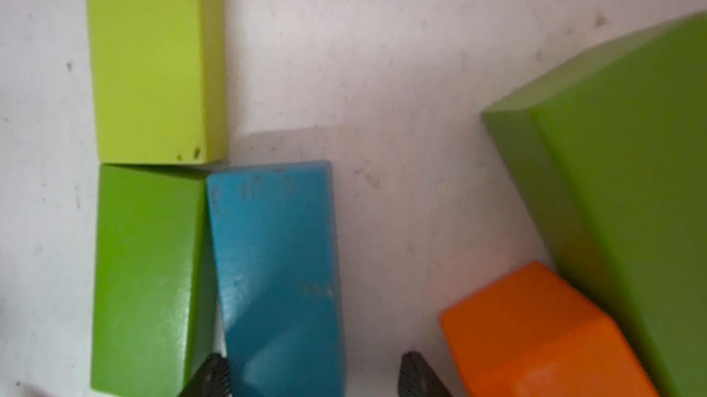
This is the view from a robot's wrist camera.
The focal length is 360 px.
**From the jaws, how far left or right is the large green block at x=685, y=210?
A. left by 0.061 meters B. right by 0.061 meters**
B

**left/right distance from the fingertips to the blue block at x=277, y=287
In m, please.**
Left by 0.011 meters.

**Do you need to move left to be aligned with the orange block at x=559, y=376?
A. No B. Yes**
A

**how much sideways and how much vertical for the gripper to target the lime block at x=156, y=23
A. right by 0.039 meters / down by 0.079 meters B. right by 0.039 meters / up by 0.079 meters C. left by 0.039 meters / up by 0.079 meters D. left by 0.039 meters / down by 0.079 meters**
C

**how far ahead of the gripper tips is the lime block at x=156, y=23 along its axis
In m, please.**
0.026 meters.

